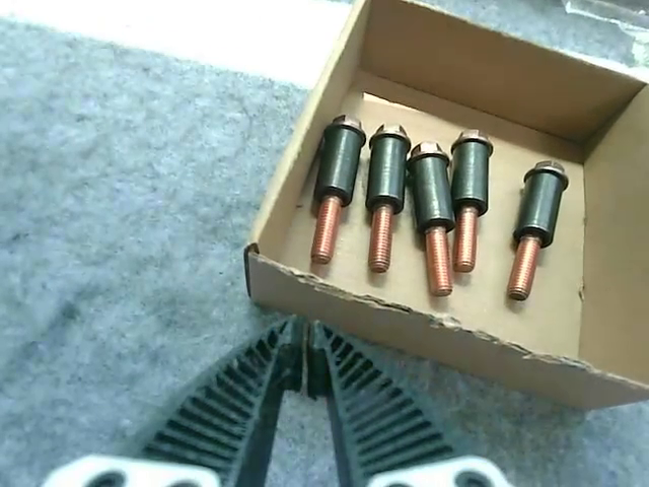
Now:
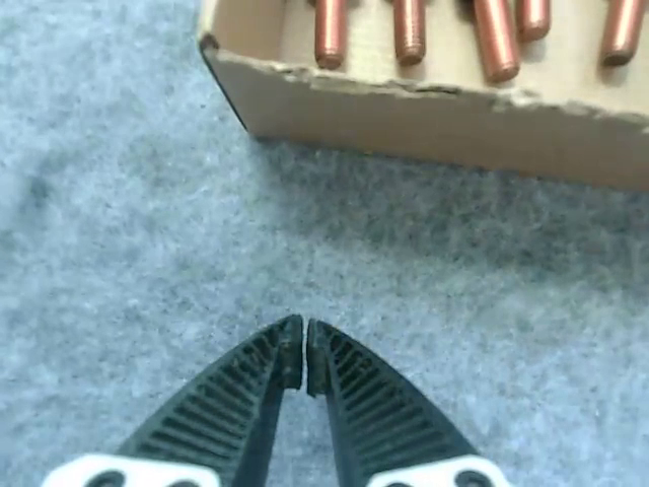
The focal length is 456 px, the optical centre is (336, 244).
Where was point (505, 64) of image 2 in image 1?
[443, 286]
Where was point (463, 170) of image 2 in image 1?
[406, 356]
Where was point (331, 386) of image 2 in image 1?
on the gripper
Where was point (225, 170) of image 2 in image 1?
[226, 324]
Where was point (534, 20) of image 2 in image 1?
[465, 260]
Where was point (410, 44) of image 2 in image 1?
[379, 259]
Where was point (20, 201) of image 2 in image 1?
[53, 320]
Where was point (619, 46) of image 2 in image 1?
[519, 288]
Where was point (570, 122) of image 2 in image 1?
[479, 342]
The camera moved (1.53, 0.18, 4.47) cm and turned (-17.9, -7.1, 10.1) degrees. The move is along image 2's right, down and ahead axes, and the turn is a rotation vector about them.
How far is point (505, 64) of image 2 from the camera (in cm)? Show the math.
Same point in image 1: (443, 286)
Lens distortion: small
With the camera's turn undone = (443, 286) rotated by (17.9, 7.1, -10.1) degrees = (502, 115)
Disparity in y = 115 - 64 = 51 px
Pixels from centre = 115 - 244 = -129 px
Depth = (focal length * move down - pixels from centre * move ahead) / disparity = (456 * 0.18 - (-129) * 4.47) / 51 = (82.08 - (-576.63)) / 51 = 658.71 / 51 = 12.9 cm
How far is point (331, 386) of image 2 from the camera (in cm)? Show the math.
Same point in image 1: it moves with the camera, so can't triangulate
Depth by eye ≈ 10.4 cm
